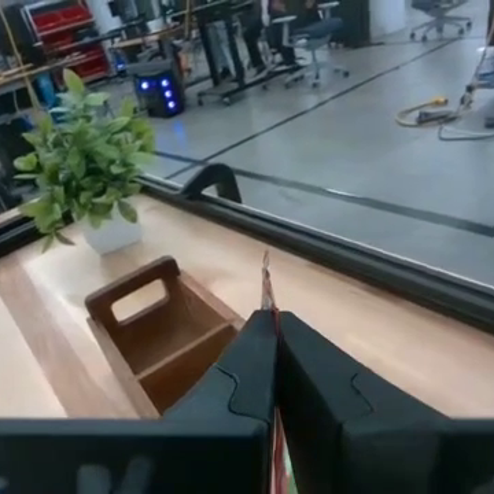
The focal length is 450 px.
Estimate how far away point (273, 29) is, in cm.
434.6
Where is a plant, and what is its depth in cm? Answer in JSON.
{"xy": [93, 144], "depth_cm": 42.3}
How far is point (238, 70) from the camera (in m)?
4.615
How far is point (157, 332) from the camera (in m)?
0.333
